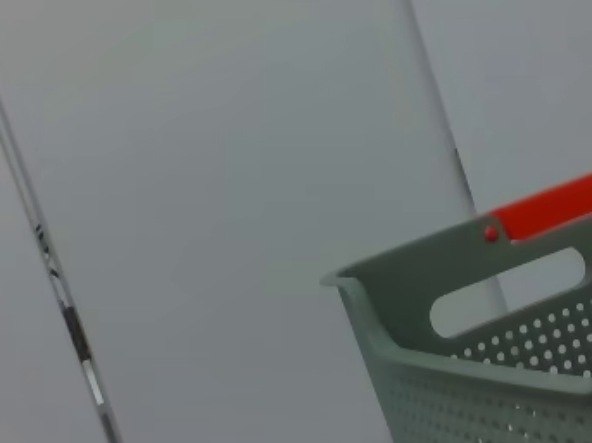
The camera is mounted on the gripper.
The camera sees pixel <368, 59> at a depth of 900 millimeters.
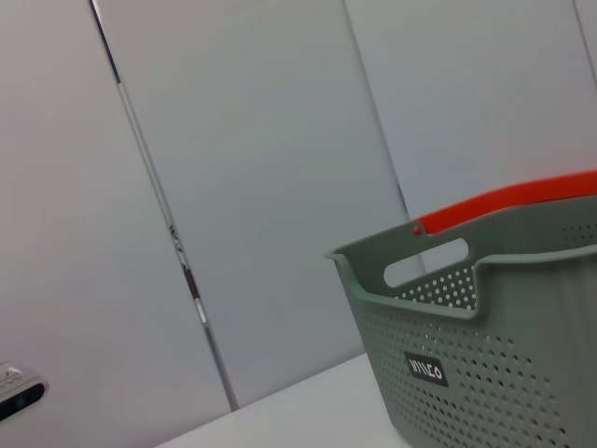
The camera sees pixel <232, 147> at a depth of 838 millimeters.
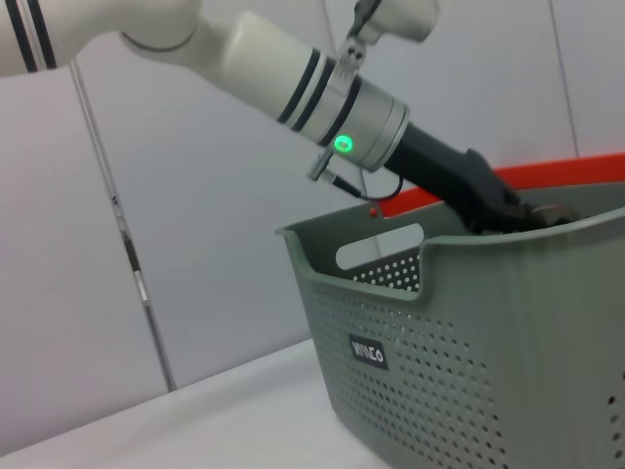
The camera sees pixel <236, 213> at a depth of 850 millimeters.
